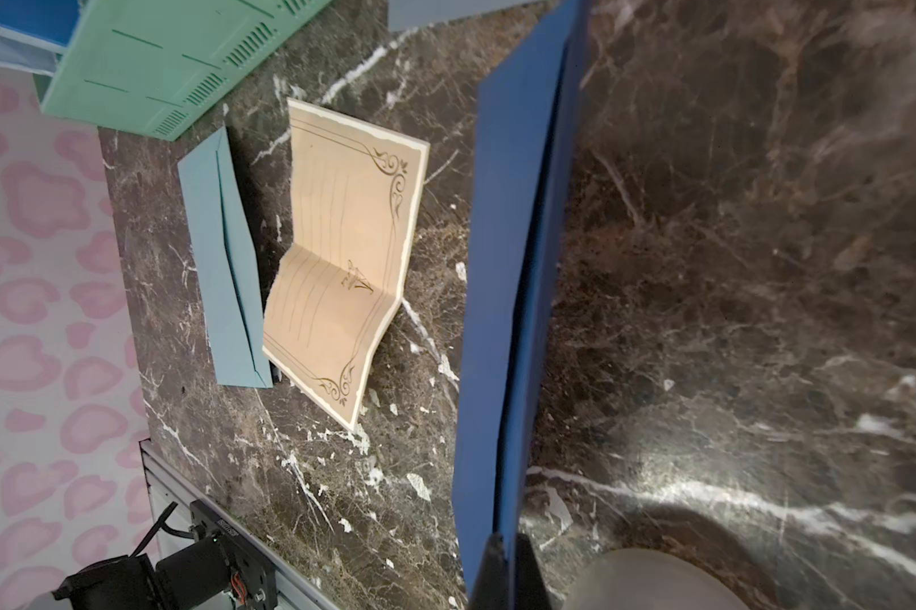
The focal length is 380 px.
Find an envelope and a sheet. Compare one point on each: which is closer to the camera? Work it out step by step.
Envelope: pixel (222, 246), depth ≈ 36.3 cm
Sheet: pixel (359, 165), depth ≈ 24.8 cm
Comparison: 24.8 < 36.3
Closer: sheet
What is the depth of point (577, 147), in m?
0.17
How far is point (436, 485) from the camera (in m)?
0.26
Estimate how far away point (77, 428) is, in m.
0.57
